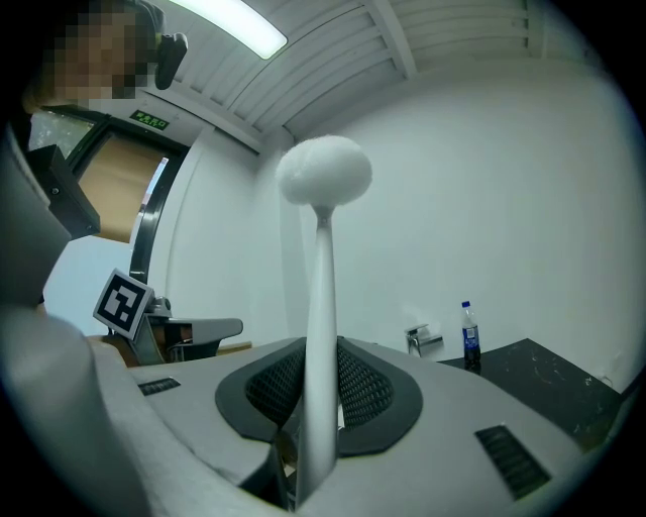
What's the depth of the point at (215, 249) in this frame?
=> Roughly 99.2 centimetres.
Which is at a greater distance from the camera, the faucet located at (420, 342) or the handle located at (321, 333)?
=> The faucet is further.
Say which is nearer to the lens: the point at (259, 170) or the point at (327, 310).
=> Closer: the point at (327, 310)
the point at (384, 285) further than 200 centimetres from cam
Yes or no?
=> no
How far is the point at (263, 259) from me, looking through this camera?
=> That's 104.3 centimetres.
